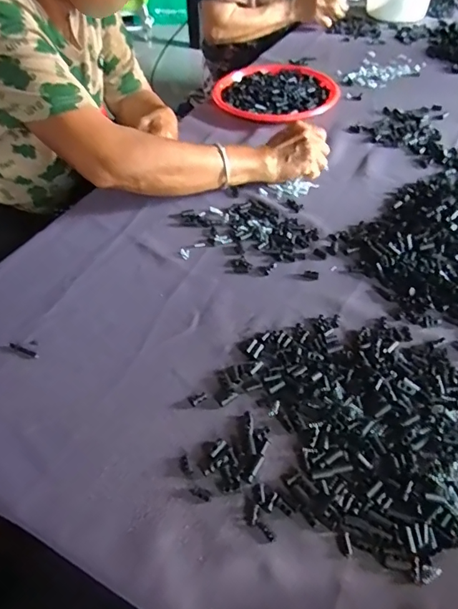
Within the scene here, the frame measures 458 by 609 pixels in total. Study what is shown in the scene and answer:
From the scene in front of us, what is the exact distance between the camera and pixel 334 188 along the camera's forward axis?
2.227 ft

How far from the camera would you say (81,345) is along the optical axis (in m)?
0.492

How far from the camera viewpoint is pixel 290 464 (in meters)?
0.388

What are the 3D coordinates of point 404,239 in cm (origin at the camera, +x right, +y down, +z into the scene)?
(21.9, -8.1, 57.0)

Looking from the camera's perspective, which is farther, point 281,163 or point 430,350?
point 281,163

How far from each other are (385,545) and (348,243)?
0.361 metres

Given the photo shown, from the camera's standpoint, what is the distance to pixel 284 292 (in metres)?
0.533

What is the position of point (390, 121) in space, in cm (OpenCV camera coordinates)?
(28.9, -32.7, 81.7)

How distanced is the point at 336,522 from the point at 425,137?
2.162ft

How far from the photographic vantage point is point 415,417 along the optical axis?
0.407 meters

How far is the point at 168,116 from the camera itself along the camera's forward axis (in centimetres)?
71.3

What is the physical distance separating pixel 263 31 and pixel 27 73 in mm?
793

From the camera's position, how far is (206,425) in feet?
1.371

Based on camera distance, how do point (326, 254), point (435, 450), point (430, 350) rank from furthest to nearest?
point (326, 254) > point (430, 350) > point (435, 450)

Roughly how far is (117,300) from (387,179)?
1.462 feet

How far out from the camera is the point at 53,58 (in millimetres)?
577

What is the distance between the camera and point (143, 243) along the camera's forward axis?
1.986 ft

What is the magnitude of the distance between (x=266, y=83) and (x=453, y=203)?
0.477m

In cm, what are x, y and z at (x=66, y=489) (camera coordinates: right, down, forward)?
(-13.8, 15.7, 38.6)

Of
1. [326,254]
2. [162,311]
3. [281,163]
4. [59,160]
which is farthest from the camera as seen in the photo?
[59,160]

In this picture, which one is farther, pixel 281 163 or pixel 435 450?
pixel 281 163

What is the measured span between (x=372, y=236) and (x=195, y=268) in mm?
230
